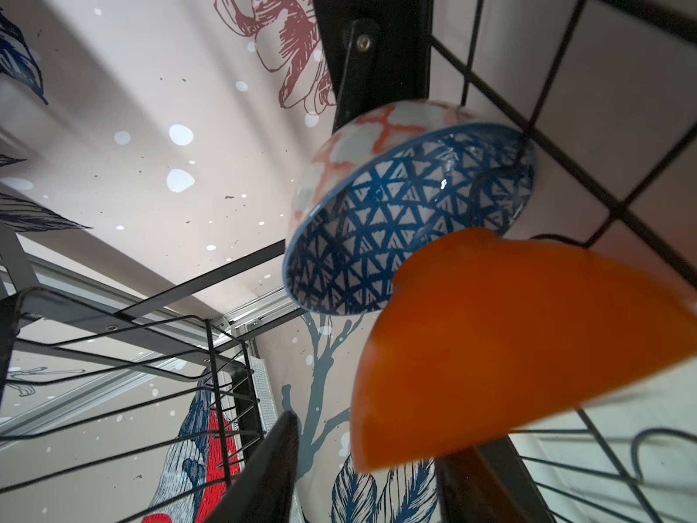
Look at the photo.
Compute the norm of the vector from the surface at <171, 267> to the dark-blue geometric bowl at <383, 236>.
43.7cm.
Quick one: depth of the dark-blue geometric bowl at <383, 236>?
16.4cm.
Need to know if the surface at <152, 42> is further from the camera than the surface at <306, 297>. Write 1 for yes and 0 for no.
1
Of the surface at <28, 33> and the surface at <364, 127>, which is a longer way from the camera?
The surface at <28, 33>.
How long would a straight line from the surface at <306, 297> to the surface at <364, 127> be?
7.7cm.
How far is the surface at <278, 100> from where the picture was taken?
32.4cm.
